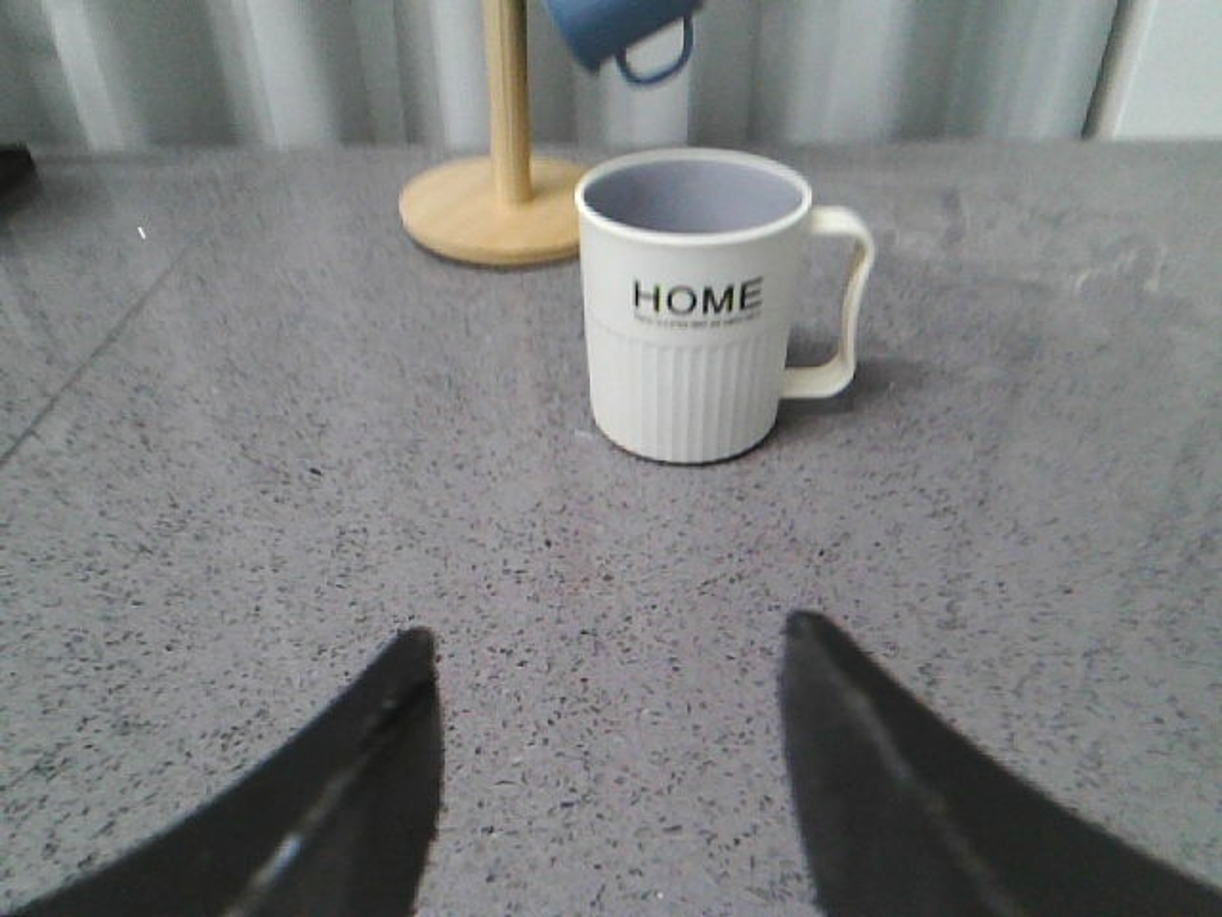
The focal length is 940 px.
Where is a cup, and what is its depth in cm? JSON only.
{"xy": [680, 306], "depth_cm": 31.6}
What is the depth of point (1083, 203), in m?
0.550
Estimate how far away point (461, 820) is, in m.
0.244
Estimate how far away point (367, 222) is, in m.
0.546
